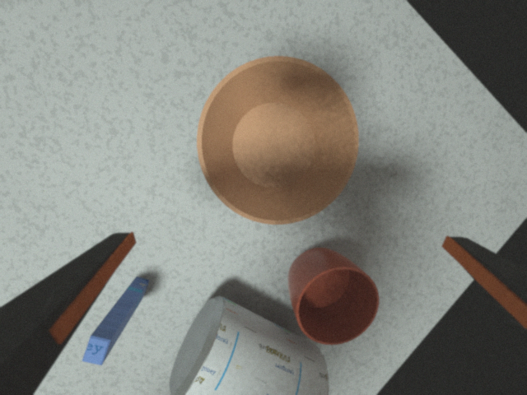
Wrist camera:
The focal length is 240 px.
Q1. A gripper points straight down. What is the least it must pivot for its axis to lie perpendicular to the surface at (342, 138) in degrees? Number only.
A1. 54

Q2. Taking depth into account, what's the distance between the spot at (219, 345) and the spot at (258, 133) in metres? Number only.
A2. 0.16

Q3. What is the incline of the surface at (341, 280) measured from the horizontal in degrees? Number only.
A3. 0

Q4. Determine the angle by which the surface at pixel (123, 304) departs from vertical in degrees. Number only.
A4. 0

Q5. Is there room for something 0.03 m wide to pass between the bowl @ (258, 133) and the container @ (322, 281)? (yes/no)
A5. yes

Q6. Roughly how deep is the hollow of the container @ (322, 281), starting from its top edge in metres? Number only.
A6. 0.04

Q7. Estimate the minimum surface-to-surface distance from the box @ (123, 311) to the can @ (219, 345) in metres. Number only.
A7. 0.05

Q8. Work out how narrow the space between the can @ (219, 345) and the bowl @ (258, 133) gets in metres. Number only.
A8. 0.07

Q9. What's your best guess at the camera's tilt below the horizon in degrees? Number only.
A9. 77

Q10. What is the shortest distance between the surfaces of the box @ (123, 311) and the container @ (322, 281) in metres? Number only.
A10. 0.12

